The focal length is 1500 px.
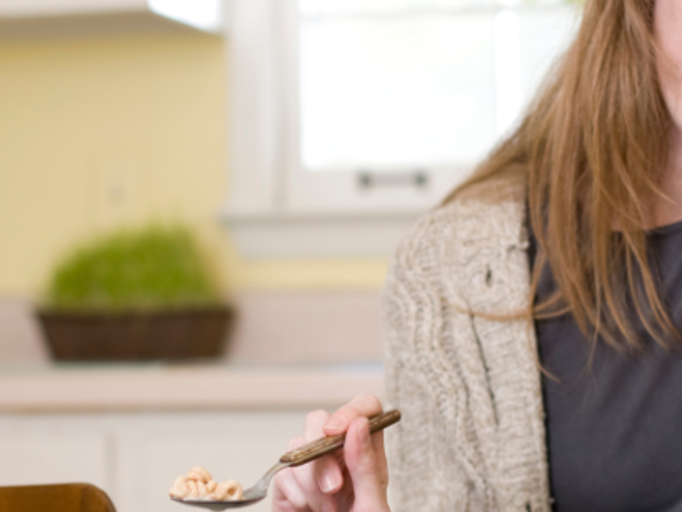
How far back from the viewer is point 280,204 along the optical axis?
9.51 ft

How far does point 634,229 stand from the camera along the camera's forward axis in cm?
133

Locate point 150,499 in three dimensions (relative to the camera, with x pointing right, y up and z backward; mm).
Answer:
(-292, -374, -2293)

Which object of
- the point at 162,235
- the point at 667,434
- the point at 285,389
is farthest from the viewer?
the point at 162,235

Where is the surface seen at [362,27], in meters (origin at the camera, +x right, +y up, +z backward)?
(0.04, 0.44, -2.89)

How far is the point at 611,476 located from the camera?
1.27m

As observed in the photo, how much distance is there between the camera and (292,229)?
9.37 ft

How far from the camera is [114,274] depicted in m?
2.71

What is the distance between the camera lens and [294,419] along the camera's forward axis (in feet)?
7.36

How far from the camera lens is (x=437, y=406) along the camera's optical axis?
1.33 m

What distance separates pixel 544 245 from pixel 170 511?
1093mm

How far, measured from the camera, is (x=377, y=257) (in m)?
2.84

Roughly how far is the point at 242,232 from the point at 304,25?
0.41 metres

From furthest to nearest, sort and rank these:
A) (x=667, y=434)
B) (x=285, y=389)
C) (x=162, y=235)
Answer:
(x=162, y=235), (x=285, y=389), (x=667, y=434)

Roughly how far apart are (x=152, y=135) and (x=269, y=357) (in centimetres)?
49

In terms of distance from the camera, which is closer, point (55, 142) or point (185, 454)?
point (185, 454)

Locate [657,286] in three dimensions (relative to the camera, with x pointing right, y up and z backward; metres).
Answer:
(0.28, -0.03, -1.33)

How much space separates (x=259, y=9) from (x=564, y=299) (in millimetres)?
1669

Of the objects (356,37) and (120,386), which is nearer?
(120,386)

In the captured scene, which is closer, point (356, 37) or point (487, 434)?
point (487, 434)

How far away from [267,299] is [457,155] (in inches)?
17.8

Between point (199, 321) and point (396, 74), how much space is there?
0.62 meters

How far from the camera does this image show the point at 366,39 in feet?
9.48
